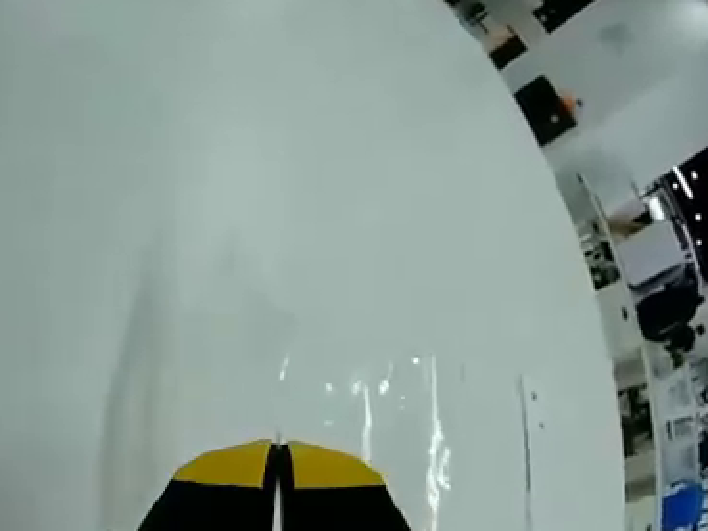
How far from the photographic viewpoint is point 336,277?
0.247m

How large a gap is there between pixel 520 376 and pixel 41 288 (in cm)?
41.1

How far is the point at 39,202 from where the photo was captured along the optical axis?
0.437ft

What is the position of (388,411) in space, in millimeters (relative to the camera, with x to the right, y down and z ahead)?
(23, 87, 234)

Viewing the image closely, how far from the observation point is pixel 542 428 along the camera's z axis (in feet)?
1.274

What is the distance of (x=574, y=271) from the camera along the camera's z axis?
774 mm

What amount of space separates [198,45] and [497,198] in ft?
1.456

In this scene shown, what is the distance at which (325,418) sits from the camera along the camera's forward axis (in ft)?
0.655

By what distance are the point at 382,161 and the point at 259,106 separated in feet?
0.415

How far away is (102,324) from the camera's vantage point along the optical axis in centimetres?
13.8

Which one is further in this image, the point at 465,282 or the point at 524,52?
the point at 524,52

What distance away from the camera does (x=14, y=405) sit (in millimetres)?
100

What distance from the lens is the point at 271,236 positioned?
0.223 m

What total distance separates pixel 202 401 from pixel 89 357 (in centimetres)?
5.2

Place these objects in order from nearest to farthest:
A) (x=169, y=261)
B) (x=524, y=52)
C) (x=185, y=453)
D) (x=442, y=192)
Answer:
(x=185, y=453) → (x=169, y=261) → (x=442, y=192) → (x=524, y=52)

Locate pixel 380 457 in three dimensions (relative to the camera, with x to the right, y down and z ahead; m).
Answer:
(0.019, 0.110, 0.216)

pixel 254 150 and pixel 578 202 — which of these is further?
pixel 578 202

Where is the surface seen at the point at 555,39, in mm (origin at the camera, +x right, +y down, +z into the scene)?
(1671, -1696, 2534)

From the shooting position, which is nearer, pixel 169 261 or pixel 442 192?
pixel 169 261

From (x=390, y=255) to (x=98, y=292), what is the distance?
8.01 inches

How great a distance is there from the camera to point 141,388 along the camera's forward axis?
0.140 metres

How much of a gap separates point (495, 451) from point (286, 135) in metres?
0.302

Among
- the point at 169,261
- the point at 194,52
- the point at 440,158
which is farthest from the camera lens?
the point at 440,158
